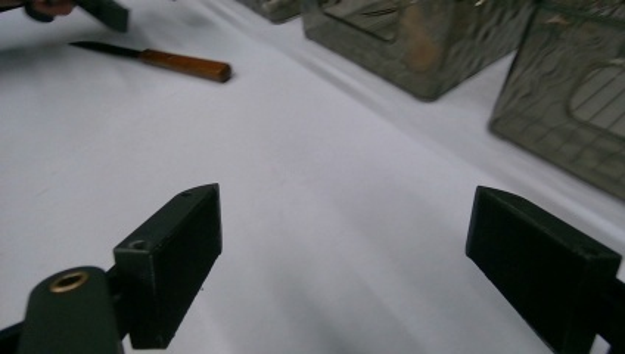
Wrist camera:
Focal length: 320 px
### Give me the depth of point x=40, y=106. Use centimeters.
Somewhere near 26.3 centimeters.

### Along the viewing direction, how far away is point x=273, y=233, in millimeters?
The camera is 164 millimeters from point x=273, y=233.

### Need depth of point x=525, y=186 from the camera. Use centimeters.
Approximately 17.0 centimeters.

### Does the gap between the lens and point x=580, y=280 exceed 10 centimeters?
No

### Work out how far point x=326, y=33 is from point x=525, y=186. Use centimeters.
Estimated: 19.1 centimeters.

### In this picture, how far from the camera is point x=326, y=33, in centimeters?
About 27.0 centimeters.

